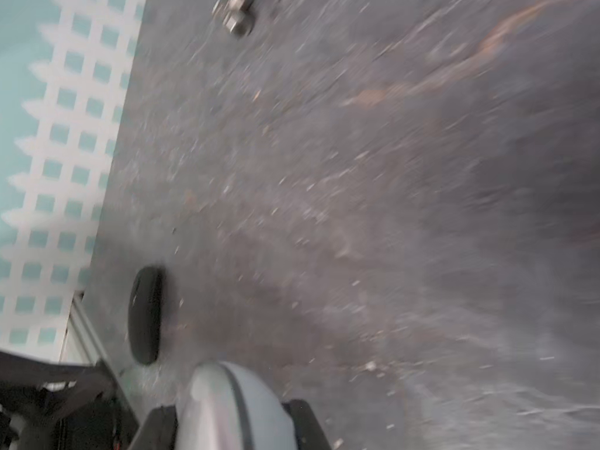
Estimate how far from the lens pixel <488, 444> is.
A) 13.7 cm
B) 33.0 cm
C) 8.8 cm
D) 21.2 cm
D

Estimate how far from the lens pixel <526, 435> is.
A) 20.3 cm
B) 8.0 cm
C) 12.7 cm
A

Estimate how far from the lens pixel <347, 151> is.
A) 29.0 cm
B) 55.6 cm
A

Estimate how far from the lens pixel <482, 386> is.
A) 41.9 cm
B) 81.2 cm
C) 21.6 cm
C

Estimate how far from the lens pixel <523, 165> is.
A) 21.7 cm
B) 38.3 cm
A

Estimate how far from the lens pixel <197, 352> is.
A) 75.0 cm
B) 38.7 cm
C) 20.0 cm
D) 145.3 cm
B

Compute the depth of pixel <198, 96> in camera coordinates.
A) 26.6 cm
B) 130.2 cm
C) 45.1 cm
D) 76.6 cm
C

